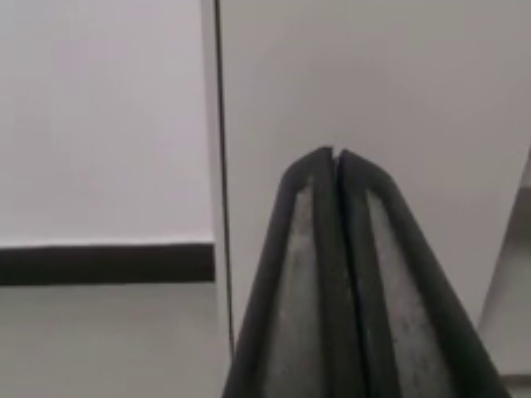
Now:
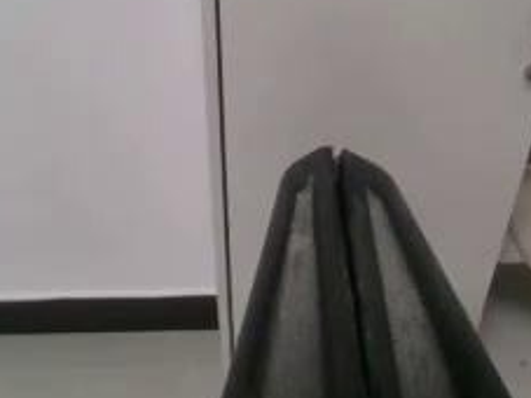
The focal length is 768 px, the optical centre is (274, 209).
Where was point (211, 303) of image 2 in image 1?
[208, 252]
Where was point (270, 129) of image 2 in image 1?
[271, 1]
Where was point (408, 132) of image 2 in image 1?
[428, 7]
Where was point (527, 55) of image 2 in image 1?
out of view
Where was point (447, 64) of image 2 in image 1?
out of view
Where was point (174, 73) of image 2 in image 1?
out of view
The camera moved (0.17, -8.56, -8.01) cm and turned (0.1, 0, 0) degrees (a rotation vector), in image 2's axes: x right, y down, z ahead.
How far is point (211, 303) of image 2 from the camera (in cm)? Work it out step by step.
Same point in image 1: (208, 252)
Lens distortion: small
Without the rotation = (208, 252) rotated by (-0.1, 0, 0) degrees = (208, 253)
Parallax in y = 253 - 303 = -50 px
Pixels from centre = 253 - 209 = 44 px
Depth = (focal length × move down - pixels from centre × move ahead) / parallax = (768 × (-8.56) - 44 × (-8.01)) / (-50) = (-6574.08 - (-352.44)) / (-50) = -6221.64 / (-50) = 124.4 cm
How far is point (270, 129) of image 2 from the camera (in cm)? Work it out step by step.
Same point in image 1: (271, 1)
Lens distortion: small
Without the rotation = (271, 1) rotated by (-0.1, 0, 0) degrees = (271, 2)
Parallax in y = 2 - 129 = -127 px
Pixels from centre = 2 - 209 = -207 px
Depth = (focal length × move down - pixels from centre × move ahead) / parallax = (768 × (-8.56) - (-207) × (-8.01)) / (-127) = (-6574.08 - 1658.07) / (-127) = -8232.15 / (-127) = 64.8 cm
